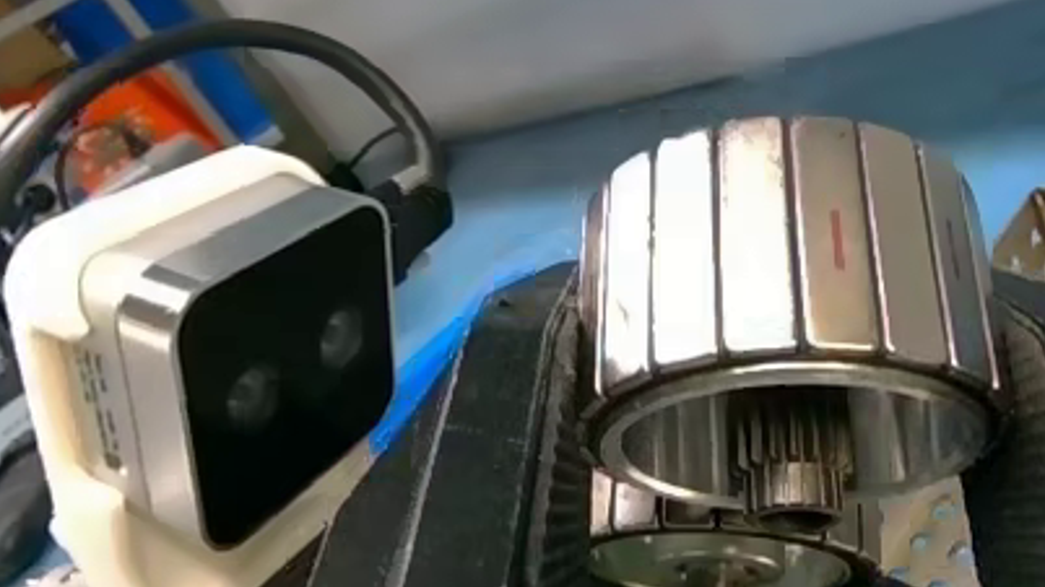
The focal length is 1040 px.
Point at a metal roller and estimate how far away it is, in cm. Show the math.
Location: (788, 310)
Opposite edges: (589, 328), (989, 318)
Apparent size = √((989 - 589)² + (328 - 318)²) = 400 px
Real size ≈ 3.0 cm
Depth = focal length · real size / apparent size = 1040 · 3.0 / 400 = 7.8 cm
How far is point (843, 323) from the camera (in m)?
0.072
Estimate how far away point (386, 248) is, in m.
0.156
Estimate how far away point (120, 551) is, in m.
0.134
